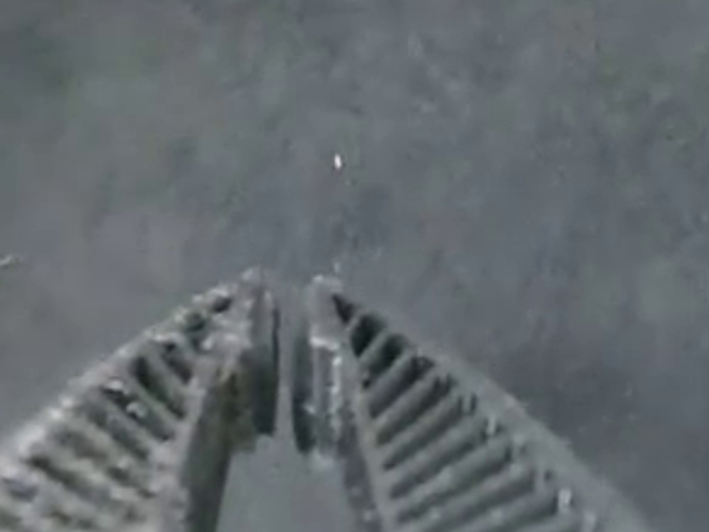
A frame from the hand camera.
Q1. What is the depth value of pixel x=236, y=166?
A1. 7.1 inches

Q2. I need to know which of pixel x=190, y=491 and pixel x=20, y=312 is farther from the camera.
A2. Pixel x=20, y=312

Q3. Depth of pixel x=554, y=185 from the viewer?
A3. 7.1 inches

